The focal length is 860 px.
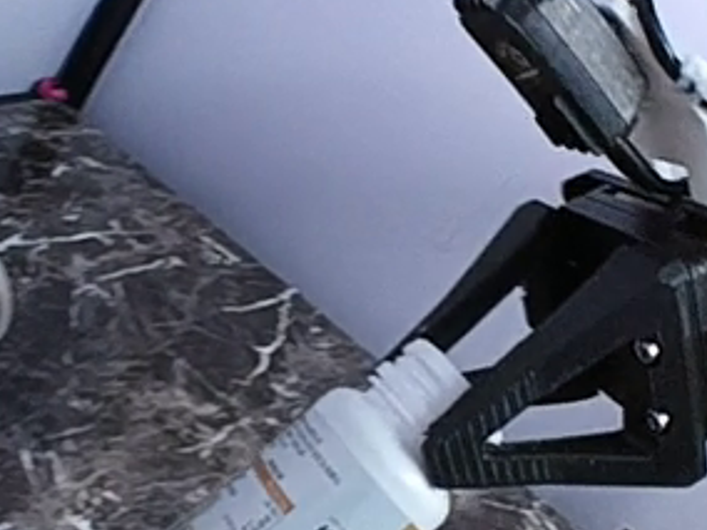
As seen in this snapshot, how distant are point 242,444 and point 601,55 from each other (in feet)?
1.277

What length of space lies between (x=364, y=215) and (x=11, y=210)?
0.341 metres

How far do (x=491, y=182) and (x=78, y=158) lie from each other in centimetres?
36.6

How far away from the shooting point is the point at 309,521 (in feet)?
0.700

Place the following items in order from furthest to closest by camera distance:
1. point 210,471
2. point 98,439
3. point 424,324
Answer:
point 210,471
point 98,439
point 424,324

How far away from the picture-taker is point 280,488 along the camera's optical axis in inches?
8.60

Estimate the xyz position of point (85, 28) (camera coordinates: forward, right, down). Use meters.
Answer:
(0.808, -0.263, -0.241)

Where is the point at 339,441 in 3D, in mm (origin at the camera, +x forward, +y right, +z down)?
(219, -3, 46)

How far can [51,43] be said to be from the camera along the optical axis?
0.772 m

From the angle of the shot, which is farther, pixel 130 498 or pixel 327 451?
pixel 130 498

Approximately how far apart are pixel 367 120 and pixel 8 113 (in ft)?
1.061

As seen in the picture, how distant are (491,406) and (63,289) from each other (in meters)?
0.400

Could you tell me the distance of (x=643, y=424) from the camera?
220 mm

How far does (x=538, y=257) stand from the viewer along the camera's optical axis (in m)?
0.264

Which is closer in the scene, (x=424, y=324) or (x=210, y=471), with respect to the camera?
(x=424, y=324)

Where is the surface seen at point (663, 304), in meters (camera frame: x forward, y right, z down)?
(0.203, 0.077, 0.009)

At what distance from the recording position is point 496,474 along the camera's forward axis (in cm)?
21.7

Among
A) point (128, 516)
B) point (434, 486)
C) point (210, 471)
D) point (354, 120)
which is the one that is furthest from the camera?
point (354, 120)

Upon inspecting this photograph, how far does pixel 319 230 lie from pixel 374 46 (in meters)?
0.182

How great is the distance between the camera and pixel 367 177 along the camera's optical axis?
79.6 centimetres

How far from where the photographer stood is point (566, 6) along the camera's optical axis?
20.3cm

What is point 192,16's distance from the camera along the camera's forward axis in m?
0.812
